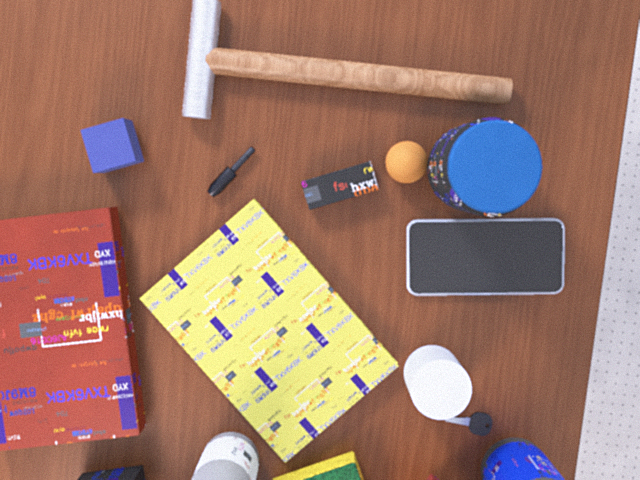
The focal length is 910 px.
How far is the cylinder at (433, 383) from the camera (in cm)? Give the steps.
Actual size ≈ 5.3 cm
Endpoints: (411, 395), (463, 369)
Apparent size = sqrt((463 - 411)^2 + (395 - 369)^2) = 58 px
Depth = focal length * actual size / apparent size = 910 * 5.3 / 58 = 83.2 cm
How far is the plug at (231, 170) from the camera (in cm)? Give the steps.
Actual size ≈ 6.1 cm
Endpoints: (209, 193), (254, 149)
Apparent size = sqrt((254 - 209)^2 + (193 - 149)^2) = 63 px
Depth = focal length * actual size / apparent size = 910 * 6.1 / 63 = 88.1 cm
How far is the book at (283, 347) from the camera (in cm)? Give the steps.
Actual size ≈ 21.4 cm
Endpoints: (197, 248), (341, 414)
Apparent size = sqrt((341 - 197)^2 + (414 - 248)^2) = 220 px
Depth = focal length * actual size / apparent size = 910 * 21.4 / 220 = 88.5 cm
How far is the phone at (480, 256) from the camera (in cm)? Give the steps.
Actual size ≈ 15.1 cm
Endpoints: (407, 257), (563, 255)
Apparent size = sqrt((563 - 407)^2 + (257 - 255)^2) = 156 px
Depth = focal length * actual size / apparent size = 910 * 15.1 / 156 = 88.1 cm
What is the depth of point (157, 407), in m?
0.898
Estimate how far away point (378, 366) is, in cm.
87.8
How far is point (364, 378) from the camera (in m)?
0.879
